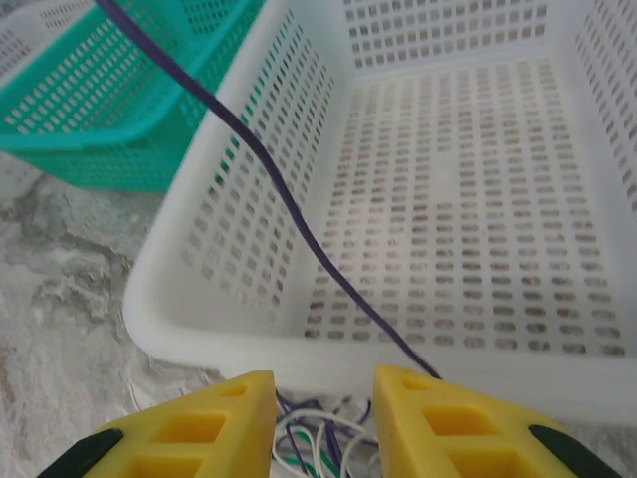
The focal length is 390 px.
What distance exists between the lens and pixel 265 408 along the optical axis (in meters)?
0.082

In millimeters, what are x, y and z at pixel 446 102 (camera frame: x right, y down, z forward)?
(106, -115, 325)

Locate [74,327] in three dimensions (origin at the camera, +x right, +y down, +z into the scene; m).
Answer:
(-0.203, 0.072, 0.317)

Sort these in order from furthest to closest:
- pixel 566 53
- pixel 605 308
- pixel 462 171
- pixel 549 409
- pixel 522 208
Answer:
pixel 566 53 > pixel 462 171 > pixel 522 208 > pixel 605 308 > pixel 549 409

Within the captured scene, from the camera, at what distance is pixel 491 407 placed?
6.9 cm

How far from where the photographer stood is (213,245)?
0.207 metres

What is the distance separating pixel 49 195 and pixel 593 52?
54.9cm

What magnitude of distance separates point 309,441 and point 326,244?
4.98 inches

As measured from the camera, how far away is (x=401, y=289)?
241 mm

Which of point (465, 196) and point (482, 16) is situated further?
point (482, 16)

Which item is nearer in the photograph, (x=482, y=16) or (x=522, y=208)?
(x=522, y=208)

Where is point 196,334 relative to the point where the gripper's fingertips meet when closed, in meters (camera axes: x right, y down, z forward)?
(-0.048, 0.001, 0.055)

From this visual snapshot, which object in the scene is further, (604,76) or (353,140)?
(353,140)

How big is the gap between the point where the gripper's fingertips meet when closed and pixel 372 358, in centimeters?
3.2

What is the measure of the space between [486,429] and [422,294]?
0.563 feet

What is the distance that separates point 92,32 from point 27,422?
42.3cm

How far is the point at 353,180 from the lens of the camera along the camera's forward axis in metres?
0.306

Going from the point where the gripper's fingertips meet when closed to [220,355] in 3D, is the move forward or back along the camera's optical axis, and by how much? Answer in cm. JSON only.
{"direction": "forward", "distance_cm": 4.6}

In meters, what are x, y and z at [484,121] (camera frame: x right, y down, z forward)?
(0.127, -0.091, 0.299)

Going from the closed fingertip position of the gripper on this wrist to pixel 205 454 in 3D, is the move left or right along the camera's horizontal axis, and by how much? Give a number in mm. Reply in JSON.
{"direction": "left", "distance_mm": 18}

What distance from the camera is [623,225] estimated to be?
8.39 inches

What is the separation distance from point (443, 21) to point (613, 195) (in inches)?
8.08

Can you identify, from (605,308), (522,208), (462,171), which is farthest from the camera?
(462,171)

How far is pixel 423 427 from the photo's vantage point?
0.064 m

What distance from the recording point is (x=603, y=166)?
23.9cm

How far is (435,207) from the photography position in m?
0.268

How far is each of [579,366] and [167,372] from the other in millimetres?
244
